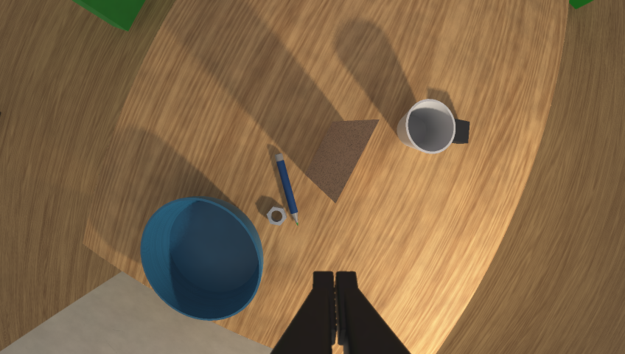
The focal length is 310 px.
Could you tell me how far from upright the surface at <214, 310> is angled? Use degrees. About 6 degrees.
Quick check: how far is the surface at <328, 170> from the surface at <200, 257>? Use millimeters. About 260 millimetres.
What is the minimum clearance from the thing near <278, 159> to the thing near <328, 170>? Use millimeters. About 24 millimetres.
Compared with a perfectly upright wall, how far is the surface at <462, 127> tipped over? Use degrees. About 90 degrees.
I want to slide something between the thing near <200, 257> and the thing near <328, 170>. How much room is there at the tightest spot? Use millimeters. About 101 millimetres.
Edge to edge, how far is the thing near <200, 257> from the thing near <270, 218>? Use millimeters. About 22 millimetres.
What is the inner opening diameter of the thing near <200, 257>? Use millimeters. About 174 millimetres.
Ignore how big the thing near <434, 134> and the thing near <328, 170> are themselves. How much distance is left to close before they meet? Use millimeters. About 56 millimetres.
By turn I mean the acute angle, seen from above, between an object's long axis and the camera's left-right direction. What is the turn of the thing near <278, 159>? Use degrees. About 75 degrees.
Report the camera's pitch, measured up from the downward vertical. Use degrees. About 4 degrees.
